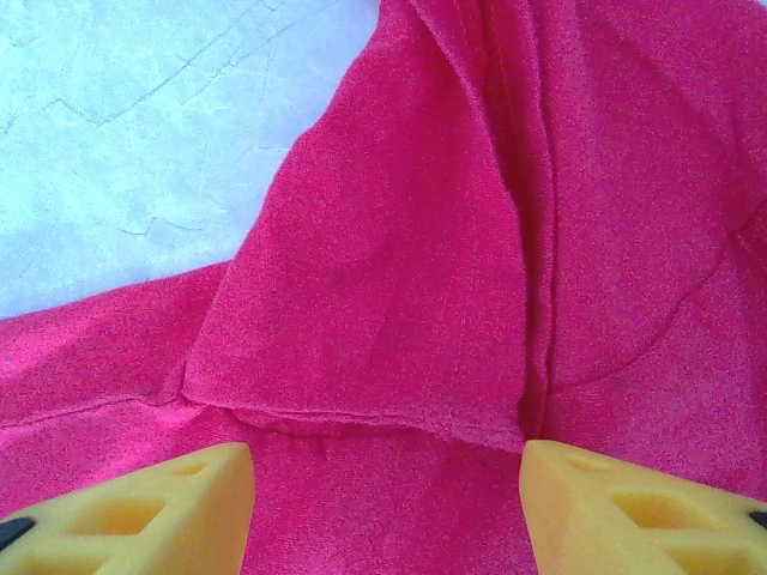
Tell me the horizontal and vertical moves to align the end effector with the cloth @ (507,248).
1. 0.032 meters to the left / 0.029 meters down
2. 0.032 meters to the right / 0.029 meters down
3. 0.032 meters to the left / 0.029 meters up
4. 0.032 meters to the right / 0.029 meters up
4.
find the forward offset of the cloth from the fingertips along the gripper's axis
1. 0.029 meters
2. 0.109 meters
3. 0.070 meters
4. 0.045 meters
4.
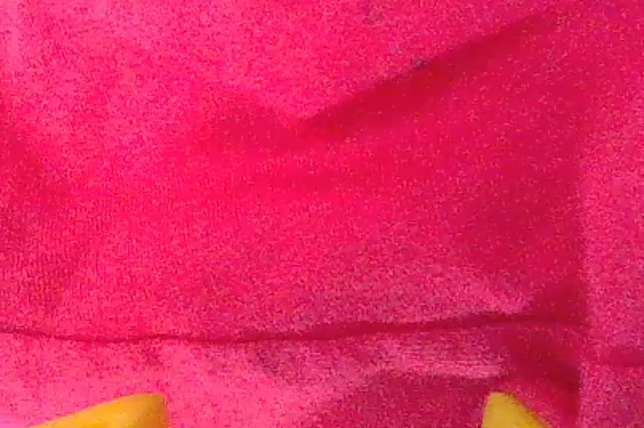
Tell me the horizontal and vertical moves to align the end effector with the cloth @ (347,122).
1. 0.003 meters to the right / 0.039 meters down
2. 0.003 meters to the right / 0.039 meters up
2.
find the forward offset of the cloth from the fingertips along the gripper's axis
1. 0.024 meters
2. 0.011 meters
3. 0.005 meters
1.
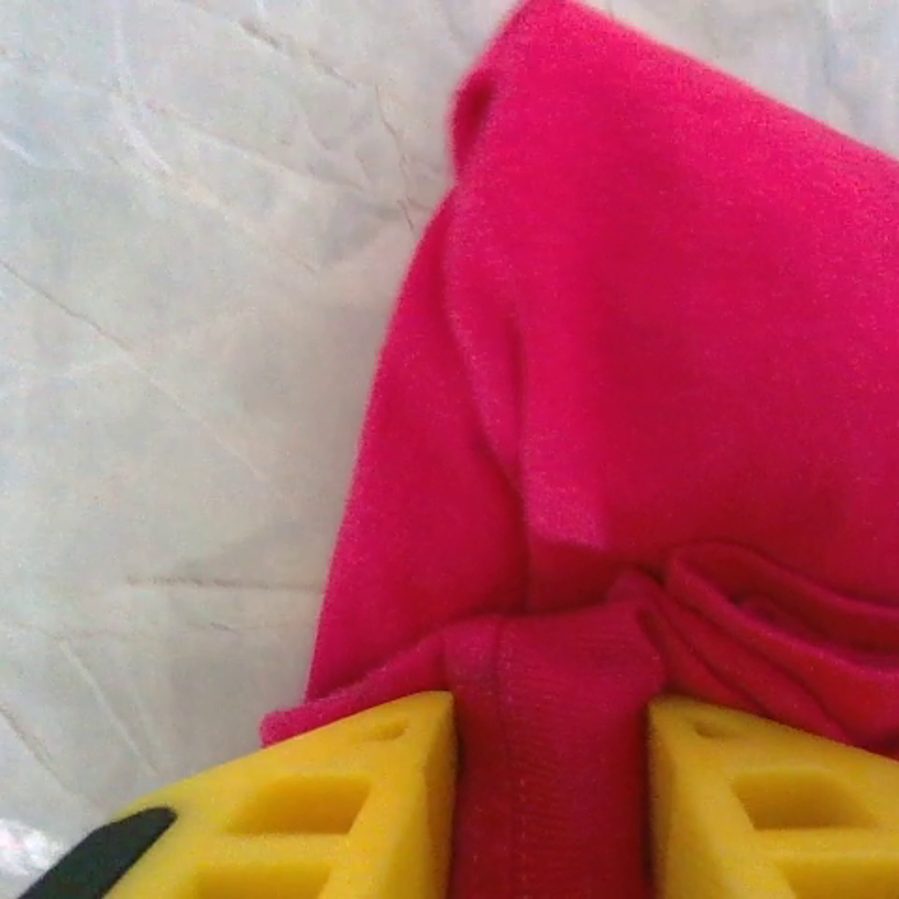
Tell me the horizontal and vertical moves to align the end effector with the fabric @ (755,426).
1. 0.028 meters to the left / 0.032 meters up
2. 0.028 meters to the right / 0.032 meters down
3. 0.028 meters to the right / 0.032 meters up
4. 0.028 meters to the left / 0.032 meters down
3.
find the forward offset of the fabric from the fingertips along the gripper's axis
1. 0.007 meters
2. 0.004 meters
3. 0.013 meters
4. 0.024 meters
4.
